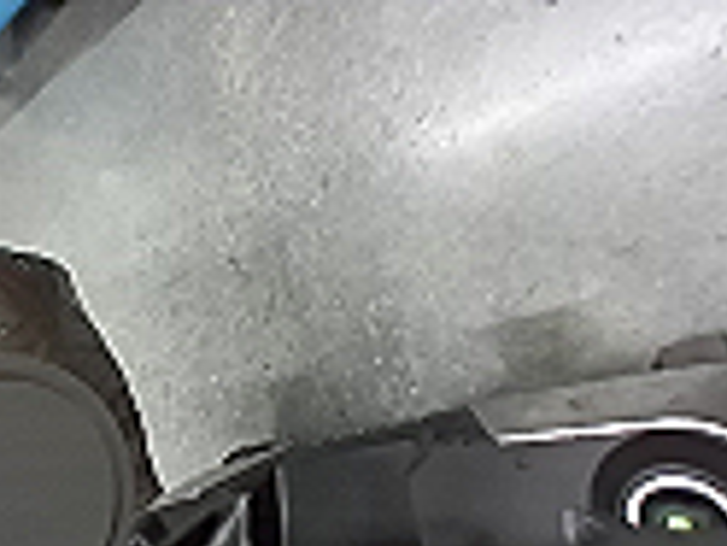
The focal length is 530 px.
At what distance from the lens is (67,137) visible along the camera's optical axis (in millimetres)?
1237

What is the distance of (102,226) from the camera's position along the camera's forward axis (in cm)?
114.0

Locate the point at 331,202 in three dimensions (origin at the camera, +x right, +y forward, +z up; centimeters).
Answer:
(-4.9, 78.3, 10.4)

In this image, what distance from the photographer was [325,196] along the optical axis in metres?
0.79

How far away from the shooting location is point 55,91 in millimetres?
1272

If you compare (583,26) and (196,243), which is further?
(196,243)

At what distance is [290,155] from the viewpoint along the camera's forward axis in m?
0.83

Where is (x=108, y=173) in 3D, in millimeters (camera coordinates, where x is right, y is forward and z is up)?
(-558, 1128, 219)

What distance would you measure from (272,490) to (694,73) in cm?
59.1

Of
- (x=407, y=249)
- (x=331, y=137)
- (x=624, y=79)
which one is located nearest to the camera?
(x=624, y=79)

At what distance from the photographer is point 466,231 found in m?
0.67

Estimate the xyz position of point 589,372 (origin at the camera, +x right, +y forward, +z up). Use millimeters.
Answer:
(242, 585, -108)

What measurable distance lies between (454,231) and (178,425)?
0.64 meters

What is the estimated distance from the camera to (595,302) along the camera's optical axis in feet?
1.92

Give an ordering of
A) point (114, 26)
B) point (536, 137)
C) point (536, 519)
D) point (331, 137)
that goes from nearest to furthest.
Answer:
point (536, 519)
point (536, 137)
point (331, 137)
point (114, 26)

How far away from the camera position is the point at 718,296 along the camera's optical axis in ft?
1.73

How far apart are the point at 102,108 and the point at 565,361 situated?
1.08 meters

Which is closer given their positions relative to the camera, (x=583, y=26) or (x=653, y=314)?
(x=653, y=314)

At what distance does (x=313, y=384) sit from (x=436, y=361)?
209mm

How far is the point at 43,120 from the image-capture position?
4.282 feet

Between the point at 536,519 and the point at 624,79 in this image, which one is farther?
the point at 624,79

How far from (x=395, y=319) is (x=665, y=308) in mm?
311

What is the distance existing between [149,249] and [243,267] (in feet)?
0.90
